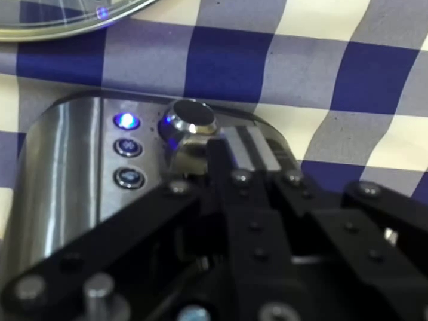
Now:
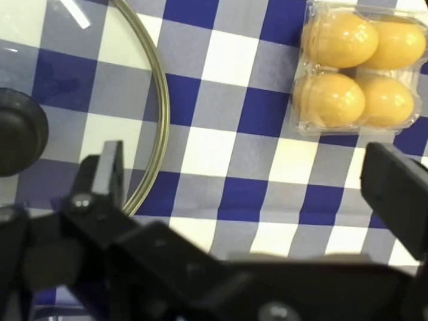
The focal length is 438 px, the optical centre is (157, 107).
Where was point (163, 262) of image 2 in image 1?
on the gripper
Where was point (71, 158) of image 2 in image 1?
out of view
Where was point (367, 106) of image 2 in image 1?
out of view
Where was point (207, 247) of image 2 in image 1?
[354, 19]
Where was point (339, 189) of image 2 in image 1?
out of view
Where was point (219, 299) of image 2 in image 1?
on the gripper
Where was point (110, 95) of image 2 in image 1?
out of view
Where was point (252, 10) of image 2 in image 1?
out of view
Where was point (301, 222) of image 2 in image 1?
out of view
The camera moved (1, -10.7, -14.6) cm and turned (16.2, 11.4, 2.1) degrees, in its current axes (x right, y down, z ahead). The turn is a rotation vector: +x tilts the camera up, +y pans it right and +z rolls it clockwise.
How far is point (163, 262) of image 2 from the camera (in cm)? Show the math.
Match in image 1: it moves with the camera, so can't triangulate
Depth by eye ≈ 8.7 cm
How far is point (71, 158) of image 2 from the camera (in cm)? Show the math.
Match in image 1: out of view, so can't triangulate
Depth by eye ≈ 34.4 cm
